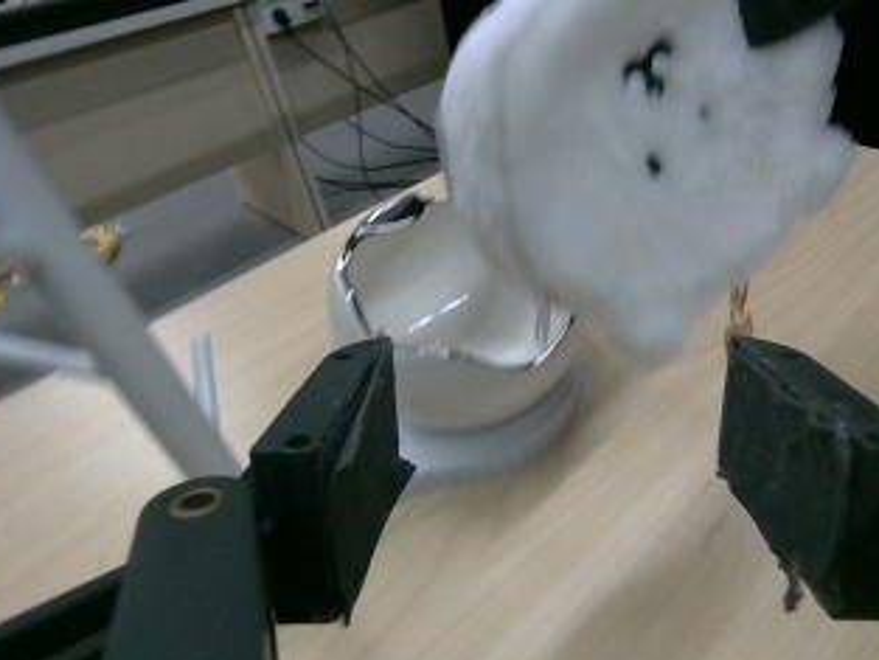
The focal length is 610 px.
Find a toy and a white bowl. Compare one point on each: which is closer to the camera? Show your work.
Toy: at (641, 155), depth ≈ 18.0 cm
White bowl: at (461, 318), depth ≈ 30.3 cm
Depths: 18.0 < 30.3
Closer: toy
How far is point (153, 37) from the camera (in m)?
1.37
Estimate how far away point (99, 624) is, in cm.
6.2
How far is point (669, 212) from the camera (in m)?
0.19
